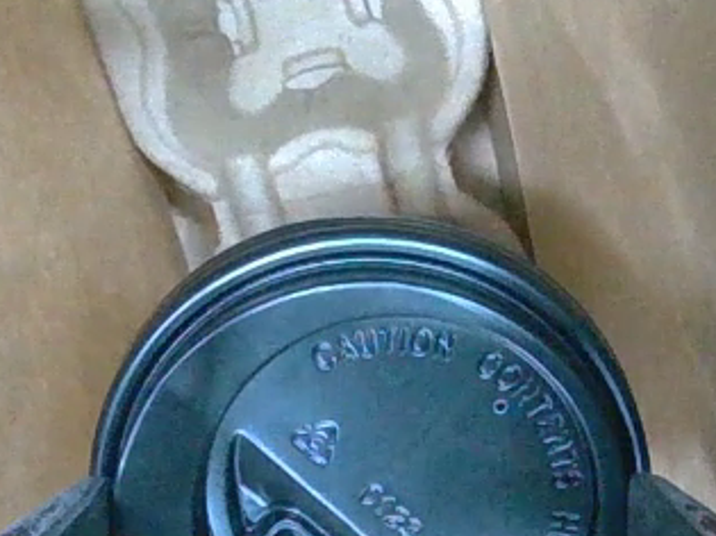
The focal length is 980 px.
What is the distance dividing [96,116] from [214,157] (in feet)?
0.088

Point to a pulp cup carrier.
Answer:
(298, 14)

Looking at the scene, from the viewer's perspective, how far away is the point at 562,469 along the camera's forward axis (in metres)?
0.137

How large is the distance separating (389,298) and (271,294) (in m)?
0.016

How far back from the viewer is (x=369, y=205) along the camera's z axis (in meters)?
0.221

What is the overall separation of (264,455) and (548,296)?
0.046 metres

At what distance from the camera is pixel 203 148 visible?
22.5 cm

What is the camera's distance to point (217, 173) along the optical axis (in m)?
0.225

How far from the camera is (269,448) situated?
0.458ft

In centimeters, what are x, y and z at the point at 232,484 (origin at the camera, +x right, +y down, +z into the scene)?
(-1.8, 3.2, 14.1)

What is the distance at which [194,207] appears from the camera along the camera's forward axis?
0.232m

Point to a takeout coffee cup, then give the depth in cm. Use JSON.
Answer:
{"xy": [410, 414], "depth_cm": 13.7}

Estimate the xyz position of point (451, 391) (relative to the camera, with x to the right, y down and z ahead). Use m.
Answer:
(0.013, 0.018, 0.137)

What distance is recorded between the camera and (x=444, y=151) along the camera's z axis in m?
0.211

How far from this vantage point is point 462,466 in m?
0.138
